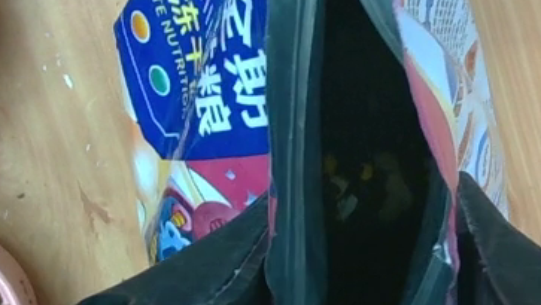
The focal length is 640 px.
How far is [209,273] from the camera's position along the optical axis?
9.4 cm

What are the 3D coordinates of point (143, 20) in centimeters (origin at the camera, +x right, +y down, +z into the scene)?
(-4.3, -4.7, 23.5)

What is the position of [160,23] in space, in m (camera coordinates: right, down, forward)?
(-0.036, -0.045, 0.228)

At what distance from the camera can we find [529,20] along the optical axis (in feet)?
1.358

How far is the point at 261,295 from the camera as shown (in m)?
0.100

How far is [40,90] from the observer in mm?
380

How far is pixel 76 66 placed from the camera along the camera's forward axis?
381 mm

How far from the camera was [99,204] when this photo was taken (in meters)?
0.388

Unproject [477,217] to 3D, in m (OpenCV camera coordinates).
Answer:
(0.036, 0.012, 0.108)

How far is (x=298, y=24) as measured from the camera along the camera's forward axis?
99 millimetres

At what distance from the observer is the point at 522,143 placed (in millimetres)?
420

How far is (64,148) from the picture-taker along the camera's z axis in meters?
0.384

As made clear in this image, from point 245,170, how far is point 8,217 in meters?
0.237
